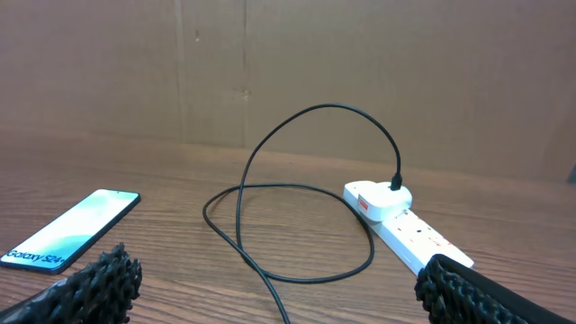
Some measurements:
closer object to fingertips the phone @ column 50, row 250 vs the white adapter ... The white adapter.
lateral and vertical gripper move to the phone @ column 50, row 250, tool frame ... Left: 27.3 cm, then down: 16.3 cm.
